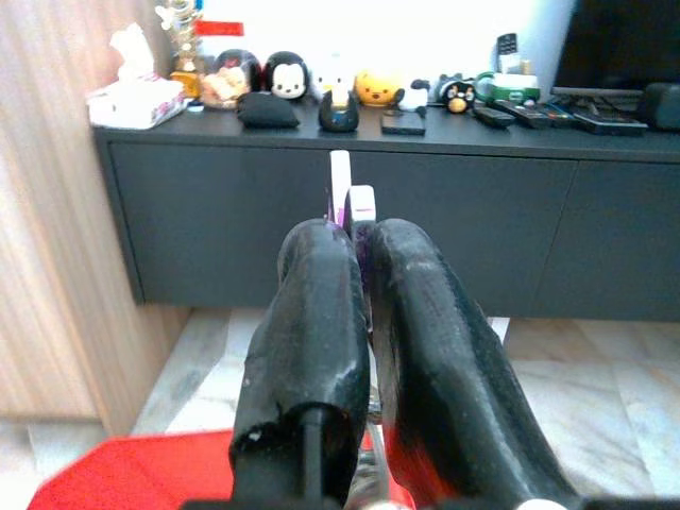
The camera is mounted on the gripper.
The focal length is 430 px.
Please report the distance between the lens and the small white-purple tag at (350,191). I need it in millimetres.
101
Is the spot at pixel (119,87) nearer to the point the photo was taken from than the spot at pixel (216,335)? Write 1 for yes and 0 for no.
1
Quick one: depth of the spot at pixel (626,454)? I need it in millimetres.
804
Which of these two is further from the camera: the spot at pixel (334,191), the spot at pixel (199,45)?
spot at pixel (199,45)
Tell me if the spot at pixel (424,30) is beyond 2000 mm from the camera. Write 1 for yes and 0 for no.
0
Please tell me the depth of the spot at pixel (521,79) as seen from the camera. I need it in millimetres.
928
